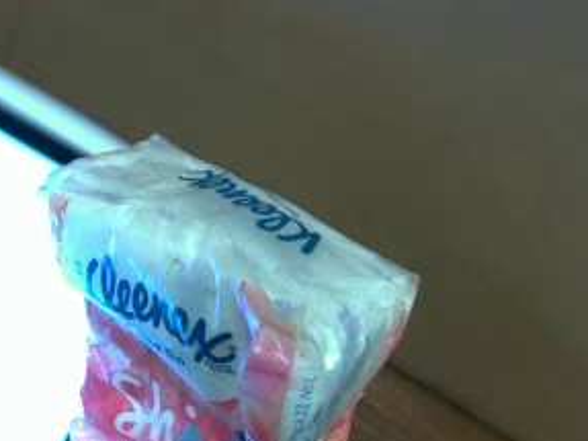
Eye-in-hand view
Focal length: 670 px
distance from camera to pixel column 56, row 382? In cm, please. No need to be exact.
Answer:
16
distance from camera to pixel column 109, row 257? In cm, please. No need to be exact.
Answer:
10
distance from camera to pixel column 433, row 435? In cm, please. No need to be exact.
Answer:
31
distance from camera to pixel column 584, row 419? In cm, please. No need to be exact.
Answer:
30
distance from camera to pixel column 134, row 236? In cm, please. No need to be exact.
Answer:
10
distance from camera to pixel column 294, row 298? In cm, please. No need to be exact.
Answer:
9
